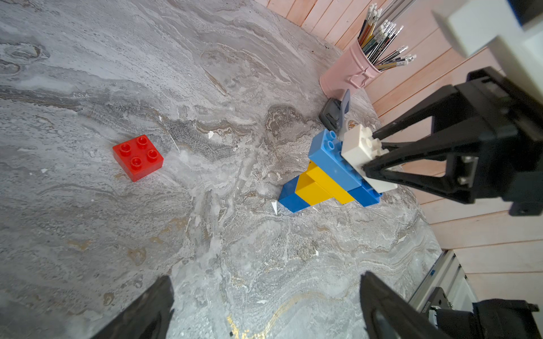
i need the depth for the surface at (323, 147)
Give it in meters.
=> About 0.186 meters from the camera.
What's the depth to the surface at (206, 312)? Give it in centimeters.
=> About 18.4 centimeters from the camera.
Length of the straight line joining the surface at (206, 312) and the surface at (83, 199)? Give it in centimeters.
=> That's roughly 14.8 centimeters.
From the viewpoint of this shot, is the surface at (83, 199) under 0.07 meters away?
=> No.
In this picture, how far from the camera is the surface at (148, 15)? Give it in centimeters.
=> Roughly 27.6 centimeters.
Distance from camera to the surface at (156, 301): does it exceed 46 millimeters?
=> Yes.
